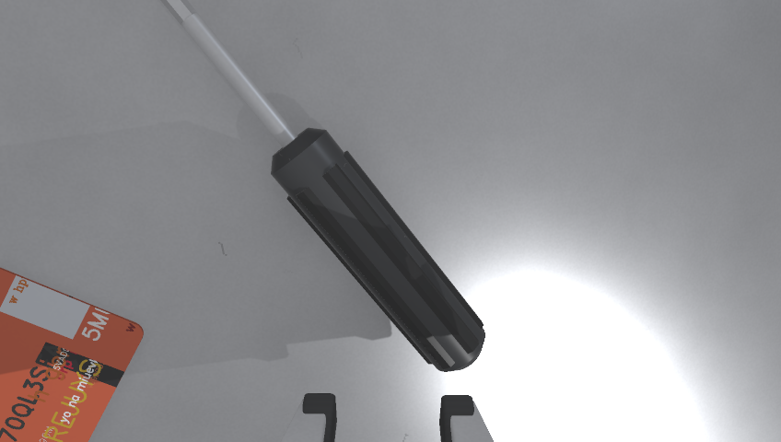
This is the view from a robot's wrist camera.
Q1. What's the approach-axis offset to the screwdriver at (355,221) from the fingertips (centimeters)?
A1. about 1.7 centimeters

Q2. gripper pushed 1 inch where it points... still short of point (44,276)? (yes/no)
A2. no

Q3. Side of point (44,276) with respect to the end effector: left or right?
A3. left

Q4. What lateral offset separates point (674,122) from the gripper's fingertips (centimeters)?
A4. right: 8.4 centimeters

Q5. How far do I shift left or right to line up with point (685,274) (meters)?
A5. right: 0.094 meters

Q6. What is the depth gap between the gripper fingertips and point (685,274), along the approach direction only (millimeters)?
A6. about 45 millimeters

